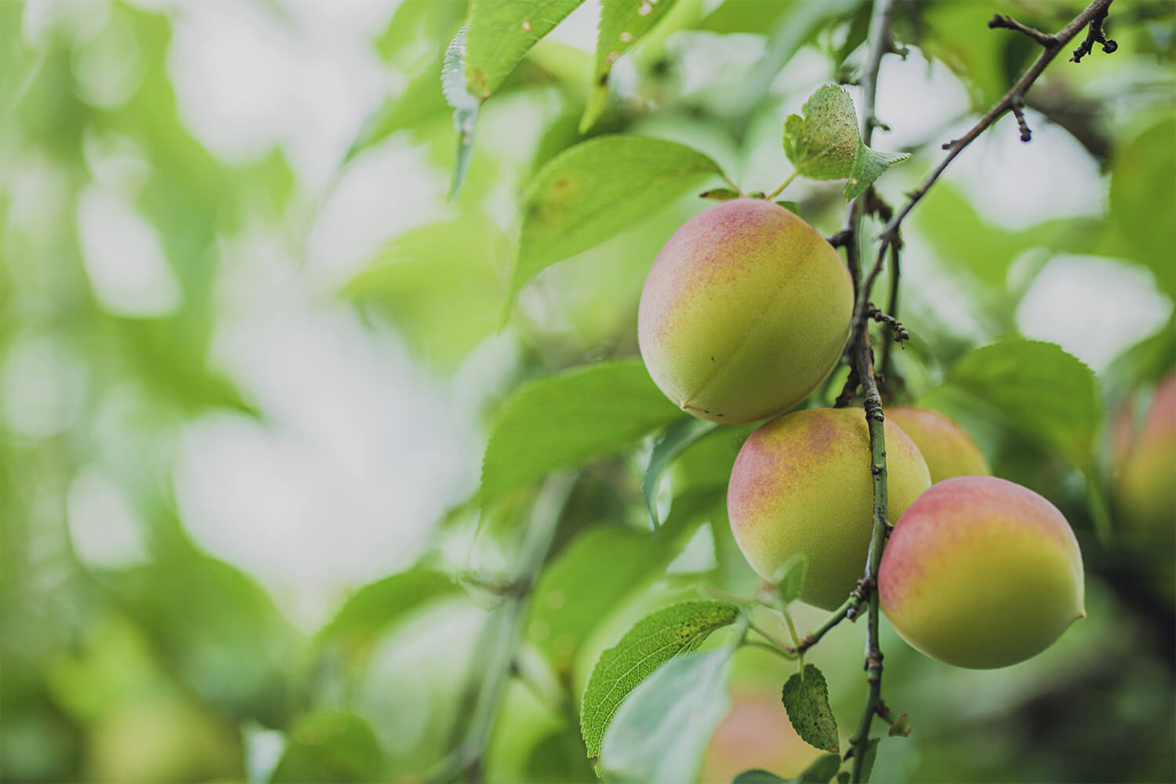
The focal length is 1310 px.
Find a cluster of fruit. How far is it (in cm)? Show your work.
Position in the image: (815, 459)
Opposite edges: (667, 245), (1034, 654)
Size in pixels = √((1034 - 667)² + (654 - 245)²) = 550 px
True size ≈ 9.7 cm
Distance = focal length × true size / size in pixels = 1310 × 9.7 / 550 = 23.1 cm
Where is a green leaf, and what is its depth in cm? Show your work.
Position in the image: (597, 197)
Opposite edges: (510, 270), (684, 146)
Size in pixels = √((684 - 510)² + (270 - 146)²) = 214 px
True size ≈ 4.5 cm
Distance = focal length × true size / size in pixels = 1310 × 4.5 / 214 = 27.5 cm
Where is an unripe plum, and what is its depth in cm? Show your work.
Position in the image: (743, 312)
Opposite edges: (687, 410), (797, 218)
Size in pixels = √((797 - 687)² + (410 - 218)²) = 221 px
True size ≈ 4.0 cm
Distance = focal length × true size / size in pixels = 1310 × 4.0 / 221 = 23.7 cm
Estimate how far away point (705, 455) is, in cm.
30.1
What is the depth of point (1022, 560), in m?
0.211
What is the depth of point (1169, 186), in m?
0.357
